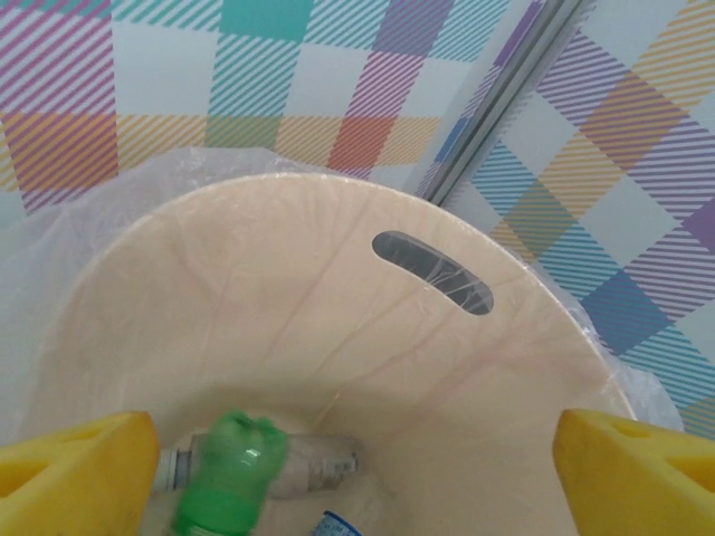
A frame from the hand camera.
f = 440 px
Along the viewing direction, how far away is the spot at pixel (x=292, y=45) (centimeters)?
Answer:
44.3 cm
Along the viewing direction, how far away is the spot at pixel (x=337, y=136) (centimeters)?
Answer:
57.8 cm
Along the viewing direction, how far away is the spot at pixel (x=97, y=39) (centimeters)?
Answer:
35.5 cm
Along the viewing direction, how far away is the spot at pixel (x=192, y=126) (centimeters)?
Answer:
46.2 cm
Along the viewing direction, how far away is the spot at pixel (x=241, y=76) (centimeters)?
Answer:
44.4 cm
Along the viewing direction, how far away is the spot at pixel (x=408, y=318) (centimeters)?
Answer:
32.4 cm
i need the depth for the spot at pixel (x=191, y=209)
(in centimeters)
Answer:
21.0 cm
